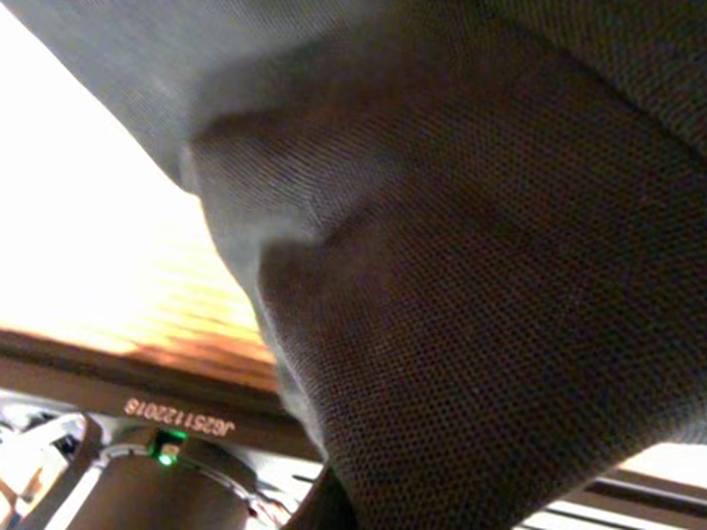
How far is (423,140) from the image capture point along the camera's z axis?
0.103m

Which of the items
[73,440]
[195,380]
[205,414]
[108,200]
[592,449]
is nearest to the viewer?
[592,449]

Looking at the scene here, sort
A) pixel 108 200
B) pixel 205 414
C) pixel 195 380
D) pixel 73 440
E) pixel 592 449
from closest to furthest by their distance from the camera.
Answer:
1. pixel 592 449
2. pixel 108 200
3. pixel 205 414
4. pixel 195 380
5. pixel 73 440

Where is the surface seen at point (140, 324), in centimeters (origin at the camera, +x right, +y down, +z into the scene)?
(-8.6, 2.4, 21.2)

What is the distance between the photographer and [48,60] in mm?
140

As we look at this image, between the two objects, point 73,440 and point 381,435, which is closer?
point 381,435

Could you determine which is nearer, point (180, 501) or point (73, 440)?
point (180, 501)

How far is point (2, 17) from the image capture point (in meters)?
0.135

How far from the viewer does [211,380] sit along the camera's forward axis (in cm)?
22.5

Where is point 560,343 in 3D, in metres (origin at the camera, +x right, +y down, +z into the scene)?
(0.033, 0.013, 0.078)

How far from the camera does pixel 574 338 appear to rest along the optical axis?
7.7 centimetres

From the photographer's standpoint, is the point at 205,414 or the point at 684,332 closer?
the point at 684,332

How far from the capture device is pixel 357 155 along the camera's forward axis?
11.0cm

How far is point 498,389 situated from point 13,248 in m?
0.196

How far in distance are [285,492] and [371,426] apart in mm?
162

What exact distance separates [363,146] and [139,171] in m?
0.082

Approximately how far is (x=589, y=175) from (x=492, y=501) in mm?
58

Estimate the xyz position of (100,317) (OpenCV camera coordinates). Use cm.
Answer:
(-10.4, 2.2, 21.6)

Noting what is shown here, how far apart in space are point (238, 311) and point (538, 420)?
5.29 inches

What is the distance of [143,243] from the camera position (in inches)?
7.01

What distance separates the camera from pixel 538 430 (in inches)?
2.90

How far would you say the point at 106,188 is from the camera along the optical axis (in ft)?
0.543

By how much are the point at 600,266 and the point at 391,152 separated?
4.8 centimetres
